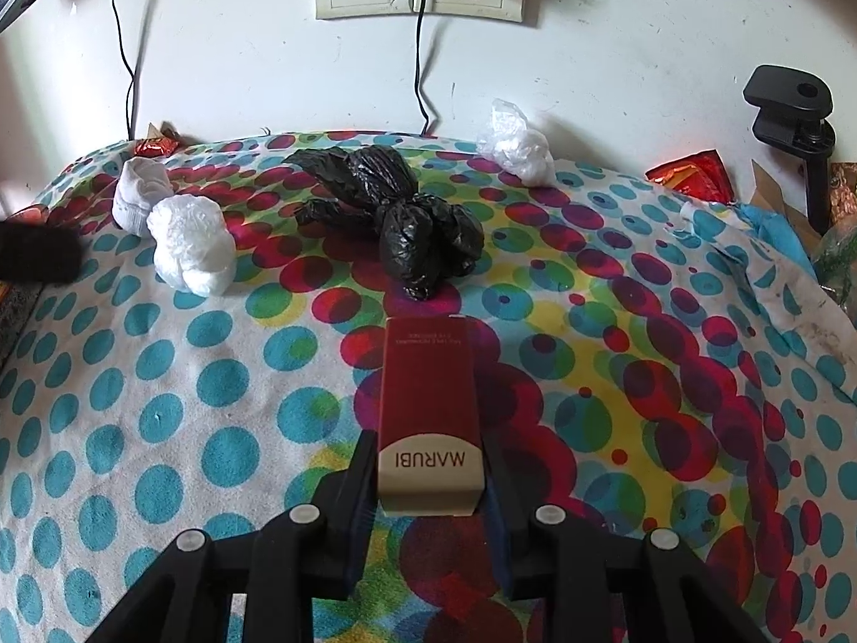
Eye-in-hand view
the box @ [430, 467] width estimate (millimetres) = 28
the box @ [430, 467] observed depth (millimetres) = 97
